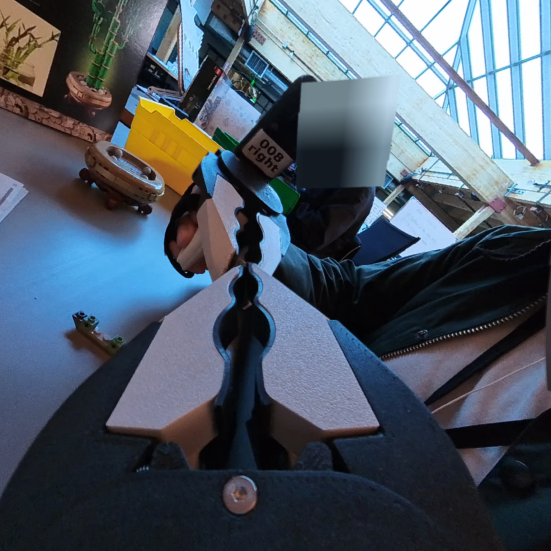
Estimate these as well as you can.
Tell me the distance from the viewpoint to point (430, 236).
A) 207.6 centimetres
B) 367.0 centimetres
B
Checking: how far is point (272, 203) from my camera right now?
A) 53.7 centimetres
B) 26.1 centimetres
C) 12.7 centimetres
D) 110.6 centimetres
B
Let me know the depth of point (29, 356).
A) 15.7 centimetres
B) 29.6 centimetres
A
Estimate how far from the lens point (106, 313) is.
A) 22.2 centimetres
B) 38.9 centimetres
A
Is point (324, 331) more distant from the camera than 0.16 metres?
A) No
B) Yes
A
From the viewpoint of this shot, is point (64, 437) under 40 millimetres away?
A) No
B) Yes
A
